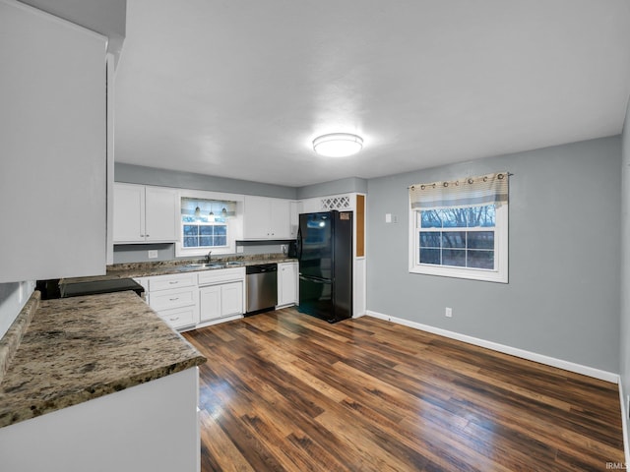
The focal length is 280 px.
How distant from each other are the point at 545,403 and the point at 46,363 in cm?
322

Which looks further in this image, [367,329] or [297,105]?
[367,329]

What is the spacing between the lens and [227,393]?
243 cm

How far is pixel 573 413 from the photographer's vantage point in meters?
2.17

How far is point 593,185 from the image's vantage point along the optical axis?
2697mm

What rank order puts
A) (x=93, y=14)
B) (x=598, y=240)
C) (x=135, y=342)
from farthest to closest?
(x=598, y=240)
(x=135, y=342)
(x=93, y=14)

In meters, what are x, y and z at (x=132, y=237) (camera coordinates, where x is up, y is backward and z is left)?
(-0.02, -3.76, 2.42)

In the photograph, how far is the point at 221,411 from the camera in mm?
2189

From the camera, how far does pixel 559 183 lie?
287cm

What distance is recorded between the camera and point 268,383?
2.60m

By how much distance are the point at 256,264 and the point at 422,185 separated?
2813mm

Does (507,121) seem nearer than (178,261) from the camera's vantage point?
Yes

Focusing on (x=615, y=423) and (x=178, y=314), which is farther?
(x=178, y=314)

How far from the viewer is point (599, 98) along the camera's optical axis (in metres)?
1.90

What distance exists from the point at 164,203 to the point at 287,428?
11.0ft

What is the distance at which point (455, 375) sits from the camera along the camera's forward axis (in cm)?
274

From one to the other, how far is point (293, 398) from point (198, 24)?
8.39 ft

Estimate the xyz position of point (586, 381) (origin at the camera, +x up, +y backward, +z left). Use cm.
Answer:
(-135, -263, -252)

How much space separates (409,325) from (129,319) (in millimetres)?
3575

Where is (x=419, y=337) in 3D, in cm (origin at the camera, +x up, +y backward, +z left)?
(-132, -369, -136)

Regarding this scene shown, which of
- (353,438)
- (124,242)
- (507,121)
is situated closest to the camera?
(353,438)

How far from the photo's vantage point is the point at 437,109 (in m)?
2.05

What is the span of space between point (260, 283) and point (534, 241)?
3.71 m
